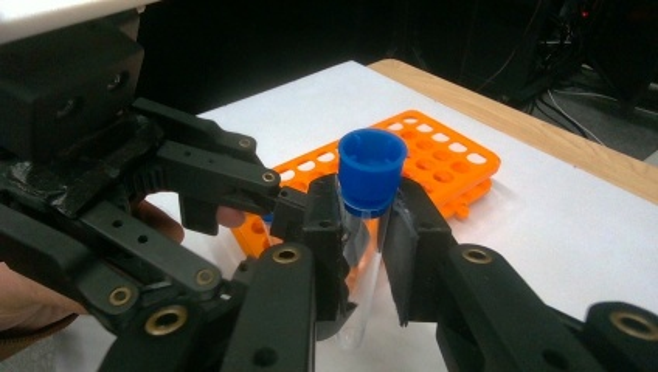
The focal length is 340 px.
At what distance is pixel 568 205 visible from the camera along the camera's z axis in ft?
1.08

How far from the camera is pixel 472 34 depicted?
1.39 meters

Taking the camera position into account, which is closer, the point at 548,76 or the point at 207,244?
the point at 207,244

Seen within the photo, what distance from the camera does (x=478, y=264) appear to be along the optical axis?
67 millimetres

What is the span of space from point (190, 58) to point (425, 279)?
1.03 metres

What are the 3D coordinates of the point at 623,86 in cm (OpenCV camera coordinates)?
(122.1, -41.3, 138.8)

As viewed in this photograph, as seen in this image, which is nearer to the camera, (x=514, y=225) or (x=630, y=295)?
(x=630, y=295)

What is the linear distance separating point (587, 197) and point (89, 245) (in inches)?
15.95

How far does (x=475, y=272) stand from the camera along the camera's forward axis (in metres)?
0.06

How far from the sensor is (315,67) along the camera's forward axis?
1.31 m

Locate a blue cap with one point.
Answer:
(371,168)

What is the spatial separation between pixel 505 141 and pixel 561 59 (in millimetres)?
1608

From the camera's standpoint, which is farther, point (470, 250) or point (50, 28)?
point (50, 28)

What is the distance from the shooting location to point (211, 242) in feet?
1.06

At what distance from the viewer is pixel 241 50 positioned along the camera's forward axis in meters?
1.04

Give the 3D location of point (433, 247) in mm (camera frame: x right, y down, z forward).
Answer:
(23, 14, 74)

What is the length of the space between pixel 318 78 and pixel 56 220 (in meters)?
0.51

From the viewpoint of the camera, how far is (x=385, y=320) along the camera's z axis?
0.840 ft
